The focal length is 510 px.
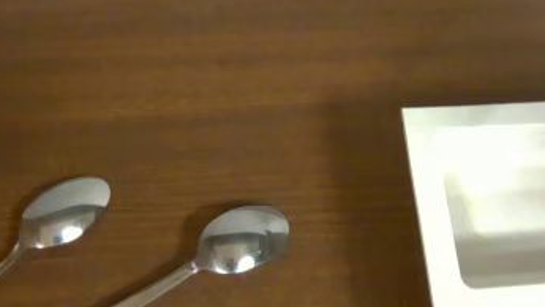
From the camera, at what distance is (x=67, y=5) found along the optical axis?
423 mm

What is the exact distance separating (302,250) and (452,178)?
11.3 cm

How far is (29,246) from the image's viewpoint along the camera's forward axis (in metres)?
0.330

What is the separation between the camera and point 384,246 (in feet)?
1.118

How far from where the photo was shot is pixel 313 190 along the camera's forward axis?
35.7cm

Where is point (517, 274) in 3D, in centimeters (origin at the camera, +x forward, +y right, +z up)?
(33.4, 15.9, -7.9)

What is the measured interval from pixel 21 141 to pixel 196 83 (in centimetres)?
13.5

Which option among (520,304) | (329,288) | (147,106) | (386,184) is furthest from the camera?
(147,106)

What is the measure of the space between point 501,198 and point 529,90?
0.096 metres

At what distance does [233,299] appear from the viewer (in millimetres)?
324

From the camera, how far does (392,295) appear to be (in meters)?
0.327

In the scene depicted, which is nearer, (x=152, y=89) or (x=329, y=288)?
(x=329, y=288)

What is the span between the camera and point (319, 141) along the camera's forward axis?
14.67 inches

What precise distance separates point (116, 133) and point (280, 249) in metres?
0.147

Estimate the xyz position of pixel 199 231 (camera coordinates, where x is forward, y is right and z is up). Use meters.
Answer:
(0.343, -0.049, -0.053)

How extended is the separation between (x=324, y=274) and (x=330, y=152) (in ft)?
0.287

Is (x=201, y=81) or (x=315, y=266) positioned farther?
(x=201, y=81)

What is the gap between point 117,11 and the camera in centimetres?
42.1

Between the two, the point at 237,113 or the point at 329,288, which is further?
the point at 237,113

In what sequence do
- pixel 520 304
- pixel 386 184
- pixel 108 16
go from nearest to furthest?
pixel 520 304 → pixel 386 184 → pixel 108 16

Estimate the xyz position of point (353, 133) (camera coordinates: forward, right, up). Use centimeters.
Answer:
(37.6, 5.8, 1.4)

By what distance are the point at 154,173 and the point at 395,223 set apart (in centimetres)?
17.1

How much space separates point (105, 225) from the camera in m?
0.343
